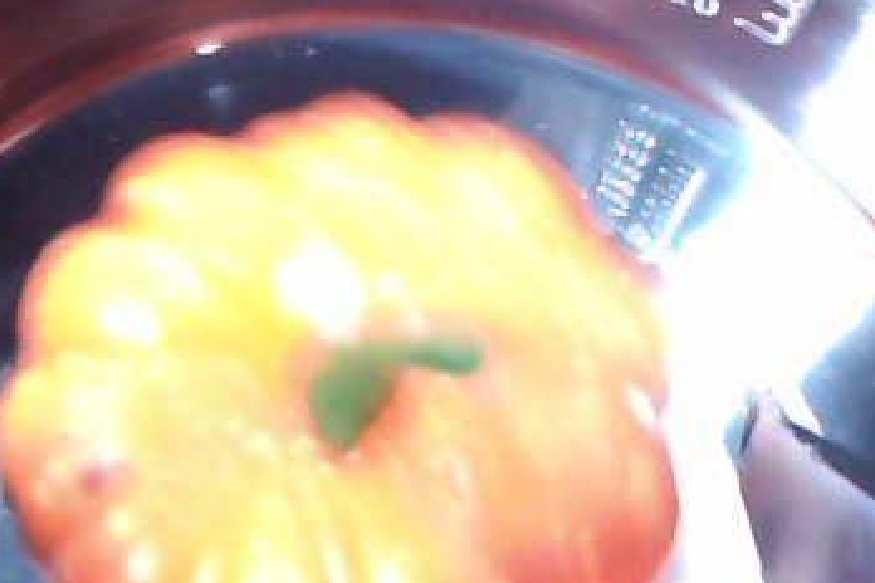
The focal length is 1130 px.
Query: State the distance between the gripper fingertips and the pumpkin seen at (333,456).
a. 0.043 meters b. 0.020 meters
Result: b. 0.020 meters
